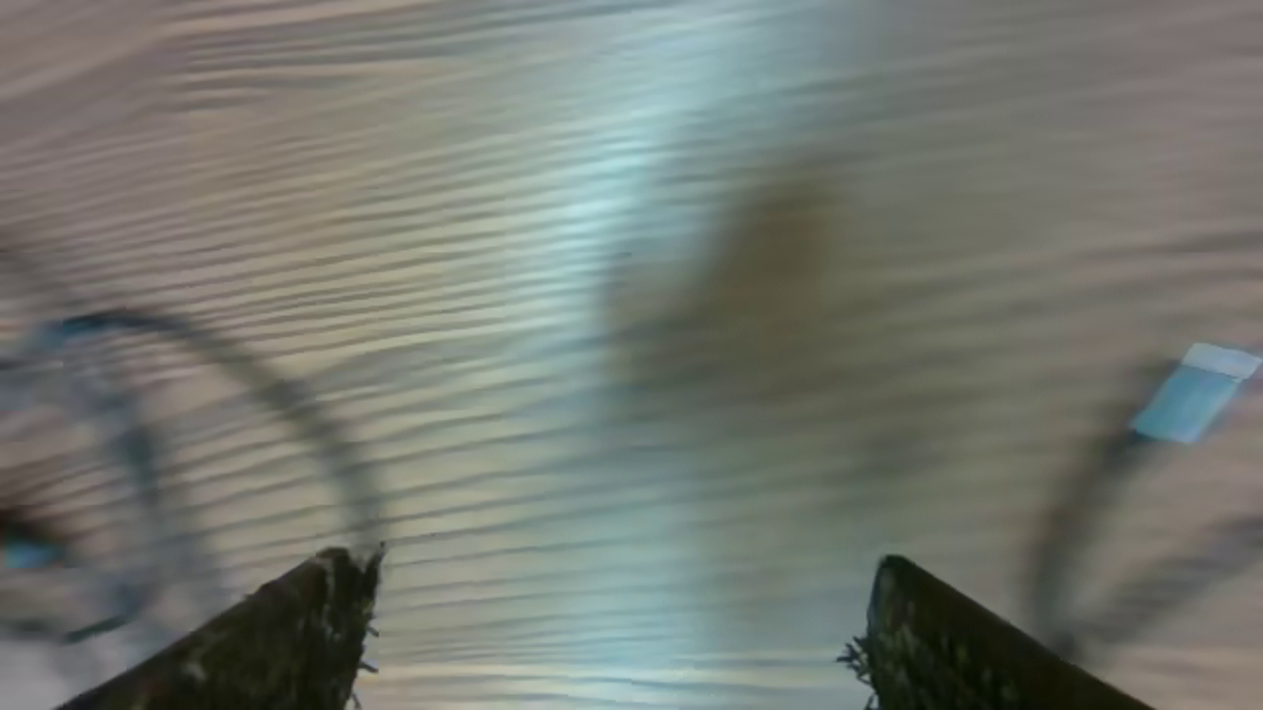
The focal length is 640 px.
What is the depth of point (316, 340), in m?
0.20
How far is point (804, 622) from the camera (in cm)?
20.6
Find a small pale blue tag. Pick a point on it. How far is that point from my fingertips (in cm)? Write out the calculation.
Where the fingertips would meet: at (624, 587), depth ~ 9.5 cm
Small pale blue tag: at (1194, 391), depth ~ 16.9 cm
Ahead = object depth - fingertip depth = 16.9 - 9.5 = 7.4 cm
Right of the fingertips ~ 15.2 cm
Down from the fingertips ~ -2.4 cm
Straight-line distance = sqrt(ahead**2 + right**2 + down**2) = sqrt(7.4**2 + 15.2**2 + (-2.4)**2) = 17.1 cm
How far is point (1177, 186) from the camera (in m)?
0.16
